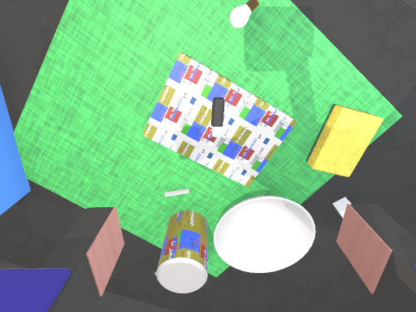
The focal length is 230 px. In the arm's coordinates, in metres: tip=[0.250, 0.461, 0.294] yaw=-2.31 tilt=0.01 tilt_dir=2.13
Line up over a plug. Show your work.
Plug: pixel (217, 115)
Going straight down, the gripper lands at: (216, 111)
Gap right in the picture ≈ 0.001 m
Gap up in the picture ≈ -0.006 m
Picture right, in the arm's axes = (cos(yaw), sin(yaw)) = (cos(-2.31), sin(-2.31)) = (-0.674, -0.739)
Picture up, in the arm's axes = (-sin(yaw), cos(yaw)) = (0.739, -0.674)
Move = gap right · picture right + gap up · picture up = 0.001 · (-0.674, -0.739) + (-0.006) · (0.739, -0.674) = (-0.005, 0.003) m
Target = tip + move = (0.250, 0.461) + (-0.005, 0.003) = (0.245, 0.464) m
Length of the move = √((-0.005)² + 0.003²) = 0.006 m
Already lined up (within 0.02 m)? 0.006 < 0.02, so yes
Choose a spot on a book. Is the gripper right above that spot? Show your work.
Book: pixel (194, 129)
Going straight down, the gripper lands at: (216, 111)
Gap right in the picture ≈ -0.030 m
Gap up in the picture ≈ -0.029 m
Picture right, in the arm's axes = (cos(yaw), sin(yaw)) = (cos(-2.31), sin(-2.31)) = (-0.674, -0.739)
Picture up, in the arm's axes = (-sin(yaw), cos(yaw)) = (0.739, -0.674)
Move = gap right · picture right + gap up · picture up = -0.030 · (-0.674, -0.739) + (-0.029) · (0.739, -0.674) = (-0.001, 0.042) m
Target = tip + move = (0.250, 0.461) + (-0.001, 0.042) = (0.249, 0.503) m
Length of the move = √((-0.001)² + 0.042²) = 0.042 m
Lined up (within 0.02 m)? 0.042 ≥ 0.02, so no
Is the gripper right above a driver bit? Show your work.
Driver bit: pixel (176, 192)
Going straight down, the gripper lands at: (216, 111)
Gap right in the picture ≈ -0.067 m
Gap up in the picture ≈ -0.145 m
Picture right, in the arm's axes = (cos(yaw), sin(yaw)) = (cos(-2.31), sin(-2.31)) = (-0.674, -0.739)
Picture up, in the arm's axes = (-sin(yaw), cos(yaw)) = (0.739, -0.674)
Move = gap right · picture right + gap up · picture up = -0.067 · (-0.674, -0.739) + (-0.145) · (0.739, -0.674) = (-0.062, 0.147) m
Target = tip + move = (0.250, 0.461) + (-0.062, 0.147) = (0.188, 0.608) m
Length of the move = √((-0.062)² + 0.147²) = 0.160 m
Lined up (within 0.02 m)? 0.160 ≥ 0.02, so no
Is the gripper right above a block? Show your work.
Block: pixel (341, 206)
Going straight down, the gripper lands at: (216, 111)
Gap right in the picture ≈ 0.216 m
Gap up in the picture ≈ -0.173 m
Picture right, in the arm's axes = (cos(yaw), sin(yaw)) = (cos(-2.31), sin(-2.31)) = (-0.674, -0.739)
Picture up, in the arm's axes = (-sin(yaw), cos(yaw)) = (0.739, -0.674)
Move = gap right · picture right + gap up · picture up = 0.216 · (-0.674, -0.739) + (-0.173) · (0.739, -0.674) = (-0.273, -0.043) m
Target = tip + move = (0.250, 0.461) + (-0.273, -0.043) = (-0.023, 0.418) m
Length of the move = √((-0.273)² + (-0.043)²) = 0.276 m
Lined up (within 0.02 m)? 0.276 ≥ 0.02, so no
